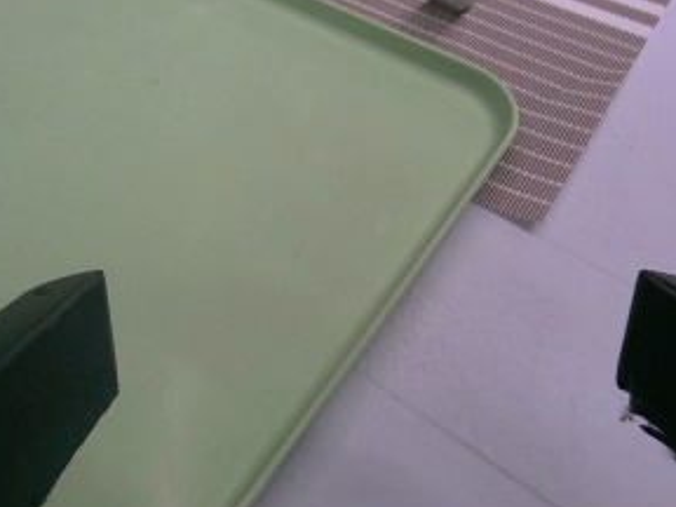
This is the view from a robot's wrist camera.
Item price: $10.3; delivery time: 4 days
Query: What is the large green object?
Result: A tray
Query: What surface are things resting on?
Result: They are on a pale, whitish surface with thin seam lines.
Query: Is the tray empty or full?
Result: Empty
Query: Check whether the distance from the camera to the point at x=259, y=491 is below 9 inches. Yes or no?
Result: yes
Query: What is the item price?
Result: The item price is $10.3.
